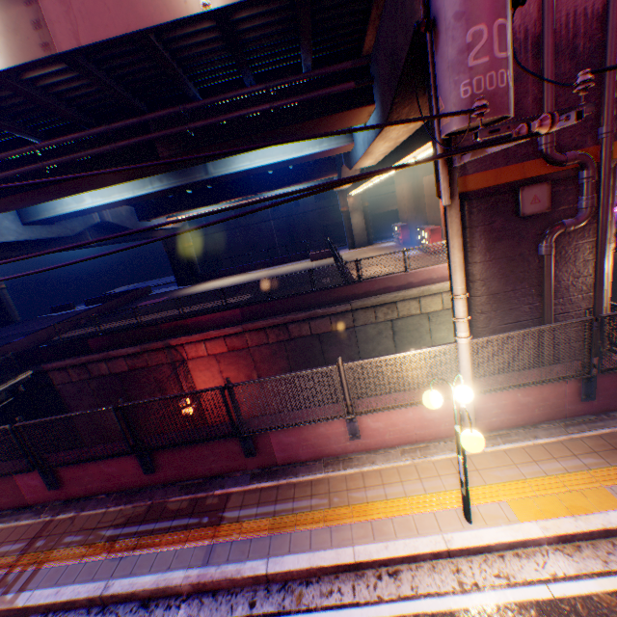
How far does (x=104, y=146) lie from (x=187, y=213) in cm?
2298

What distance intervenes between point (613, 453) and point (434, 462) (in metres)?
2.97

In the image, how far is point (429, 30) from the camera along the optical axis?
3580mm

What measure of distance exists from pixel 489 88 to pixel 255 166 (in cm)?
1347

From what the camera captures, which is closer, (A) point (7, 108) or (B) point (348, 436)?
(B) point (348, 436)

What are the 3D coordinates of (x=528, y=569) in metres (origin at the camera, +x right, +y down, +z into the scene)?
(3.03, 3.59, 4.25)

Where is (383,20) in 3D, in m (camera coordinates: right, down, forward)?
(1.79, -6.88, 7.38)

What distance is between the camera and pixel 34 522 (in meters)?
6.77

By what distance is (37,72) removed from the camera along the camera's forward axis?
24.2 feet

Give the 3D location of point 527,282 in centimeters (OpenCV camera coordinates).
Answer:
(498, -58, 700)

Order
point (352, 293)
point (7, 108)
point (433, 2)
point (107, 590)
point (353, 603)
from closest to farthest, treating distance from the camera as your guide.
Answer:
point (433, 2) → point (353, 603) → point (107, 590) → point (7, 108) → point (352, 293)

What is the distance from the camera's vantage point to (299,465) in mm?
6613

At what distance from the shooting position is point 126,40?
6.56 m

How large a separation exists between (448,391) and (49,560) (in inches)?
327

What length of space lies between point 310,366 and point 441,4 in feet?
52.3

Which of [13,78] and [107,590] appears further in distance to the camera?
[13,78]

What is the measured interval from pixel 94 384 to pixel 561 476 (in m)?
21.6

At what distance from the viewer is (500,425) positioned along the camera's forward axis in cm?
636

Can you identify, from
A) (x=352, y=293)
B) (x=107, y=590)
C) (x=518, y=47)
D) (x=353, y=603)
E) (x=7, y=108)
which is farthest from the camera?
(x=352, y=293)

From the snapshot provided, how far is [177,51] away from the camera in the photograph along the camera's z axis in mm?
7801

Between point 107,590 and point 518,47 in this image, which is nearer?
point 107,590

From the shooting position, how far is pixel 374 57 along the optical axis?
8.67 m

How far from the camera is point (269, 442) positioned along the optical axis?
6590 millimetres
